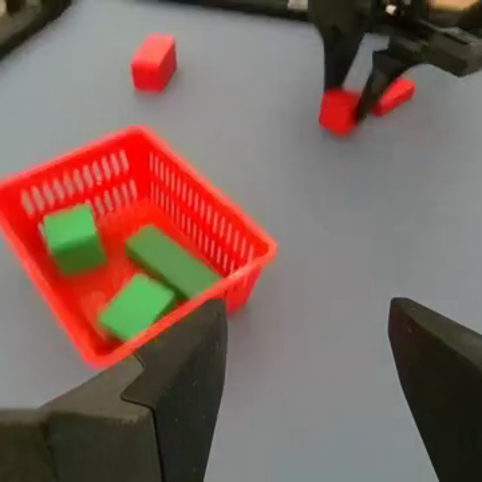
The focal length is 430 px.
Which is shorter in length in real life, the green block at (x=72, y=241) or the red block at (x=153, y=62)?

The green block.

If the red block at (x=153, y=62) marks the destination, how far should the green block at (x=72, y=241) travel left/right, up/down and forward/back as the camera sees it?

Right by 1.1 centimeters, then up by 17.7 centimeters, then forward by 15.0 centimeters.

